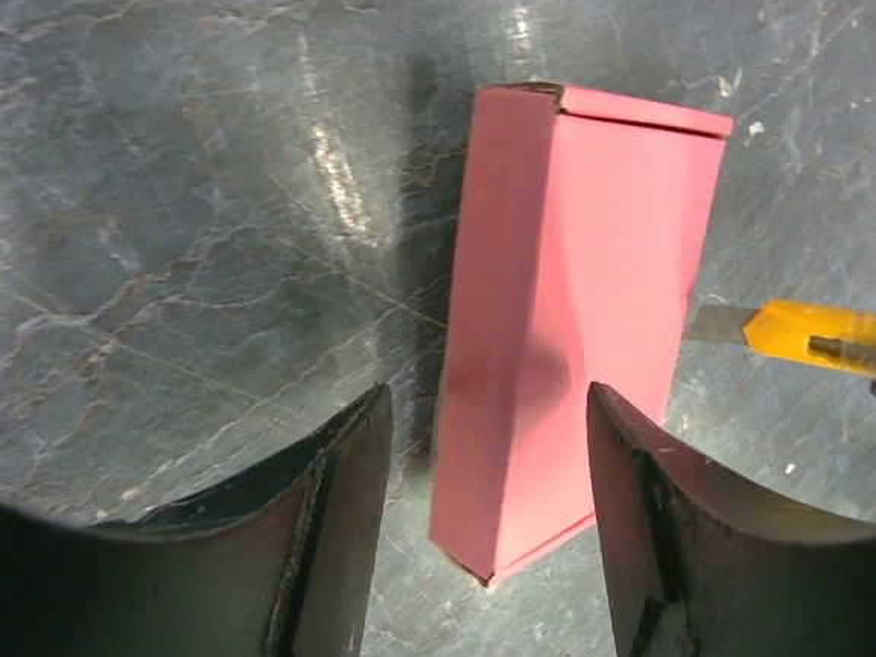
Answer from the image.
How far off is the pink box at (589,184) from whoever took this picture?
It's about 0.135 m away.

